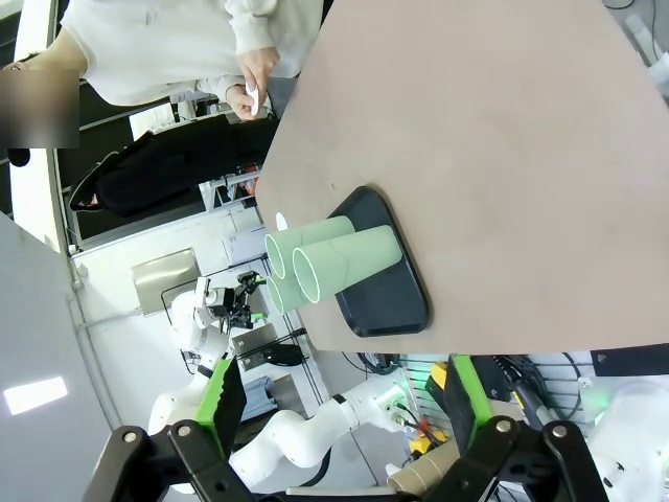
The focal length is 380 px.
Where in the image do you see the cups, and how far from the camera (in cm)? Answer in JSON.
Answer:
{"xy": [344, 261], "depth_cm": 54.5}

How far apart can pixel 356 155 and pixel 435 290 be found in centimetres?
26.1

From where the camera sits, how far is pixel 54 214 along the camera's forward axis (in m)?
3.41

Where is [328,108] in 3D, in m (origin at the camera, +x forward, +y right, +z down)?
(0.657, -0.012, -0.279)

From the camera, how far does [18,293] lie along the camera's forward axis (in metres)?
2.20

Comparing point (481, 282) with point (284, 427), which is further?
point (284, 427)

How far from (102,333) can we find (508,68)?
4481 millimetres

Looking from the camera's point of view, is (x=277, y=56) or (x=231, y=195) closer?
(x=277, y=56)

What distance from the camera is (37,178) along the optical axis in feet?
10.71

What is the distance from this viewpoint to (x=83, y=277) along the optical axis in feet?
12.21

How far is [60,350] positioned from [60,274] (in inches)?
38.31

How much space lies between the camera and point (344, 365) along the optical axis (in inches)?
147.12

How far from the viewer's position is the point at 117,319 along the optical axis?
3774 millimetres

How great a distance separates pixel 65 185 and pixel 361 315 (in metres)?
4.48

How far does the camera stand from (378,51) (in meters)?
0.48

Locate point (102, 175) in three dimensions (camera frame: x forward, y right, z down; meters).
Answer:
(2.132, -1.529, -0.563)

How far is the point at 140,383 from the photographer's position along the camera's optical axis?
3.70m

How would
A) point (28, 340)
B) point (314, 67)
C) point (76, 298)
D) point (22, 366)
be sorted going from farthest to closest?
1. point (76, 298)
2. point (28, 340)
3. point (22, 366)
4. point (314, 67)
